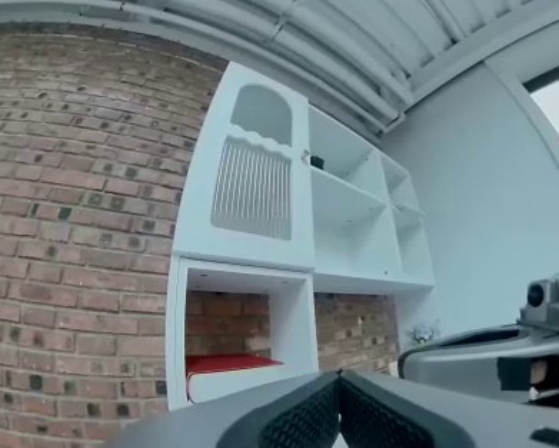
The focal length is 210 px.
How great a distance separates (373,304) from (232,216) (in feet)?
2.79

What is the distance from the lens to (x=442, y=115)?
1203 millimetres

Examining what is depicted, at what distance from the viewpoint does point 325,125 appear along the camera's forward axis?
2.802 ft

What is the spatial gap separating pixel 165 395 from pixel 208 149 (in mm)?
641

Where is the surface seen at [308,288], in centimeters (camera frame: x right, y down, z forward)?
(6.2, 14.7, 48.0)

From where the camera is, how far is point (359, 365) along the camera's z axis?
0.76 m

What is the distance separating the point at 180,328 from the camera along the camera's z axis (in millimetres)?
337

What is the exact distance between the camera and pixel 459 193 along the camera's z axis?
3.116 ft

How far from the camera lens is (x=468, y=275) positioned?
27.88 inches

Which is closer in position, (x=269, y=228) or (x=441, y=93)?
(x=269, y=228)

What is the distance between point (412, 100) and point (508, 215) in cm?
102.7

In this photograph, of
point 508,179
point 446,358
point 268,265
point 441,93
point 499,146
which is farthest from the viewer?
point 441,93

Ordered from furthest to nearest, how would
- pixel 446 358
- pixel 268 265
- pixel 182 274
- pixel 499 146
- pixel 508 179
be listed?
pixel 499 146 > pixel 508 179 > pixel 268 265 > pixel 182 274 > pixel 446 358

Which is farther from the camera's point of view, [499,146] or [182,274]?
[499,146]

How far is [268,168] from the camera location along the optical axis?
1.843 ft

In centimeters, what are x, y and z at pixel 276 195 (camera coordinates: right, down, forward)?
(-0.8, -6.9, 53.8)

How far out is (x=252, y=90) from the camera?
0.66m

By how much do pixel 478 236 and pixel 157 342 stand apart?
1.36 metres

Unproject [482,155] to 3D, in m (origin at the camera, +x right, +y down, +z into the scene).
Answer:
(1.102, -0.467, 0.894)

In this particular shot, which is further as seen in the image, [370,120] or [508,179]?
[370,120]

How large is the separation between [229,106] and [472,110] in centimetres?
147.0

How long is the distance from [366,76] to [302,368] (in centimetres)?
173.9

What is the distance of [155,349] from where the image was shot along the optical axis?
52.9cm
